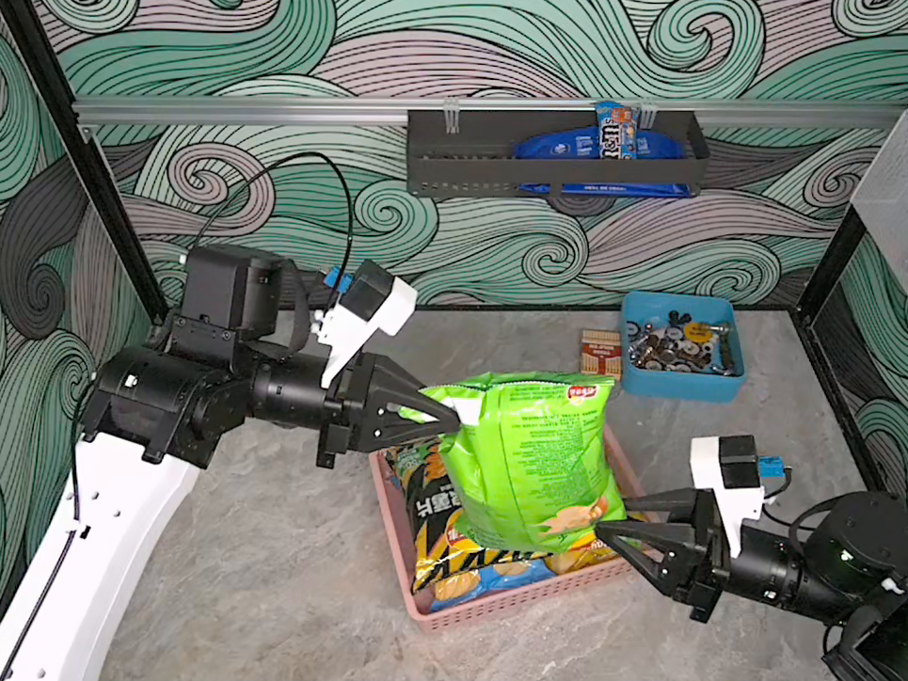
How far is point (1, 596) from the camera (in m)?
0.85
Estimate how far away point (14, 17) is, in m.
0.86
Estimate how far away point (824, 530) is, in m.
0.49
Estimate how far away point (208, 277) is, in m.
0.47
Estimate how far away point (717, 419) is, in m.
1.09
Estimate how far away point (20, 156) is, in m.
0.89
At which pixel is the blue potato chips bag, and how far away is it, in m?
(498, 580), 0.866 m
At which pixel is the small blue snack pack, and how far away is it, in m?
(616, 124), 0.926 m
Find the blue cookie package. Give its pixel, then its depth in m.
(568, 144), 0.947 m
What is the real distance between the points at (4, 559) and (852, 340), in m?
1.30
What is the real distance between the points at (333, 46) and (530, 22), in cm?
26.4
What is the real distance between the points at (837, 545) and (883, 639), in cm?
9.6
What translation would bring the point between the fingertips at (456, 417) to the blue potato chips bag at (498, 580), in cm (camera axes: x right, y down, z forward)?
5.4, 23.3, 32.7
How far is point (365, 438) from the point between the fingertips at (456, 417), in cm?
7.3
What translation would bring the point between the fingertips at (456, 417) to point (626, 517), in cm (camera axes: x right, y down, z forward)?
14.3, 8.8, 3.8
